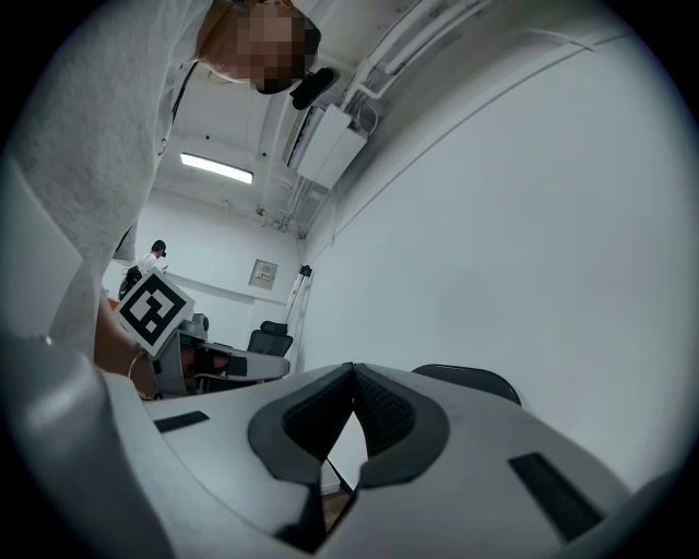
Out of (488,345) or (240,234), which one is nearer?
(488,345)

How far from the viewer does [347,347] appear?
3.616 ft

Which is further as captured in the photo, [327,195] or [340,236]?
[327,195]

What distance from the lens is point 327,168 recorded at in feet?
5.963

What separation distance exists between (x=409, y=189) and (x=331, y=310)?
3.856 ft

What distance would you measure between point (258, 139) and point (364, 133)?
169.8 centimetres

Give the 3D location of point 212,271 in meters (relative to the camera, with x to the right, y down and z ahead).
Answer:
(-2.790, -0.187, 2.736)

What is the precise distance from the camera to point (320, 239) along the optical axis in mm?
2579

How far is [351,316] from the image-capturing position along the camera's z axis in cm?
117.7

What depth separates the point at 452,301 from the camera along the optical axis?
0.556m

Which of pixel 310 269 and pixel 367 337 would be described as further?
pixel 310 269

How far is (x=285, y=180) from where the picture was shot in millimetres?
2461

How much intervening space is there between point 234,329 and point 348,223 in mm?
2943

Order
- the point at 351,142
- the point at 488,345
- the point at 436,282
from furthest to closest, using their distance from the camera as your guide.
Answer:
the point at 351,142
the point at 436,282
the point at 488,345

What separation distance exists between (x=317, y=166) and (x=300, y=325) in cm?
216.6

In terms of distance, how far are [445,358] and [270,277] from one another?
343.2 centimetres

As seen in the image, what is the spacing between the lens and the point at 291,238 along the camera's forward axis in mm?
3650

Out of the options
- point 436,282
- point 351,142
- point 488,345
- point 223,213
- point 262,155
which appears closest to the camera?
point 488,345

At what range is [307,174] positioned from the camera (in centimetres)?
191.2

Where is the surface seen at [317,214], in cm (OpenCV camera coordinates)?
(-65.9, -126.6, 300.2)

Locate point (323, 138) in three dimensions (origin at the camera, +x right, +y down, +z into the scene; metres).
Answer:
(-0.300, -1.536, 1.442)

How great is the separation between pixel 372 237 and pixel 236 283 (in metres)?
3.032

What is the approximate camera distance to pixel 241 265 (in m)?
3.033
